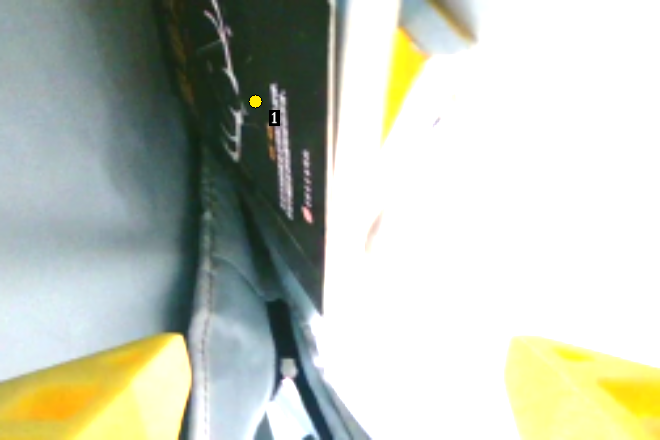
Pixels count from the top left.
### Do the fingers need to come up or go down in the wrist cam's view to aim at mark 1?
up

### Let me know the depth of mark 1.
approx. 0.169 metres

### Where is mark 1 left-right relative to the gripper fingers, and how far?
left by 0.032 metres

